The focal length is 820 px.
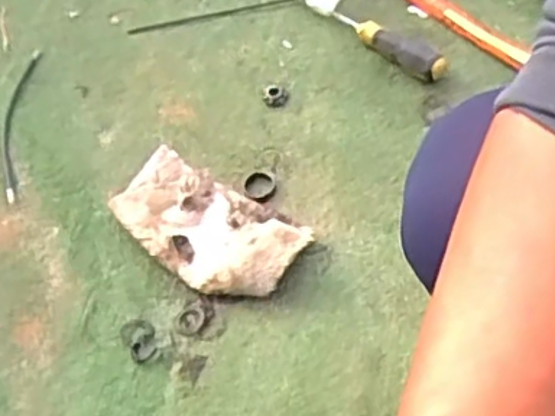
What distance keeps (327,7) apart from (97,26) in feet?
0.863

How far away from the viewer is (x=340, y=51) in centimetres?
88.6

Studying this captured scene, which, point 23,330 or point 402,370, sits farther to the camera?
point 23,330

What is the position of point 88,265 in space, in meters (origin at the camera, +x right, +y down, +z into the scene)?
(-0.173, 0.052, 0.768)

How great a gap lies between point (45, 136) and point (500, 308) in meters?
0.675

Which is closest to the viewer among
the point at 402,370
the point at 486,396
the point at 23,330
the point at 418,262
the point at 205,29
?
the point at 486,396

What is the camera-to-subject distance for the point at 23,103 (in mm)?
888

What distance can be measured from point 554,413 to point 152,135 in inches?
25.52

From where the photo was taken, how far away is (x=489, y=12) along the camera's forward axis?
0.894 metres

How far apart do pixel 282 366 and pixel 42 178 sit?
32.3cm

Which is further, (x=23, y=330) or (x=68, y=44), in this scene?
(x=68, y=44)

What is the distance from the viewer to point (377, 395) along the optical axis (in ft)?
2.108

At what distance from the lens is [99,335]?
71.9cm

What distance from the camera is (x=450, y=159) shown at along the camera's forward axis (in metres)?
0.415

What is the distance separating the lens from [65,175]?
831 mm

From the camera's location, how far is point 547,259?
0.276m

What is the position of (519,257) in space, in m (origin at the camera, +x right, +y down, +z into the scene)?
(0.083, 0.017, 0.280)

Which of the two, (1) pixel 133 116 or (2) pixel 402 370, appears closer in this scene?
(2) pixel 402 370

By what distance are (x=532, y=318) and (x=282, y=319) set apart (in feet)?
1.457

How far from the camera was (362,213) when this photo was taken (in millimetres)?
767

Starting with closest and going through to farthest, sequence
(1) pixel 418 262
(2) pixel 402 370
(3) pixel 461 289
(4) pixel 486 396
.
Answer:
(4) pixel 486 396
(3) pixel 461 289
(1) pixel 418 262
(2) pixel 402 370

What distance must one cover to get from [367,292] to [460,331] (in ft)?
1.433

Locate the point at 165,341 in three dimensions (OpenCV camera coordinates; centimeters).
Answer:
(-9.5, 11.4, 71.1)
